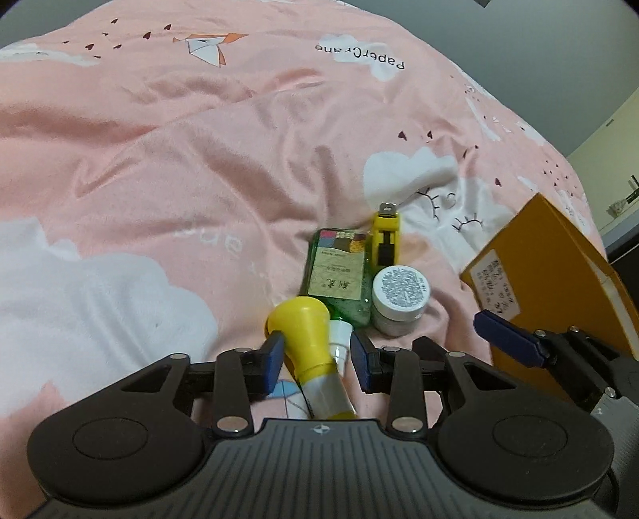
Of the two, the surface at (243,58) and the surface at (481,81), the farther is the surface at (481,81).
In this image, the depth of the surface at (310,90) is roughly 26.6 centimetres.
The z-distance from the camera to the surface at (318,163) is 24.6 centimetres.
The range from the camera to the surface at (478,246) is 31.1 centimetres.
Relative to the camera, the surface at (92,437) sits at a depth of 4.4 centimetres.
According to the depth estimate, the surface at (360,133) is 26.7 centimetres from the camera.
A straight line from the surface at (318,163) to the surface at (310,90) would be 9.3 centimetres long.
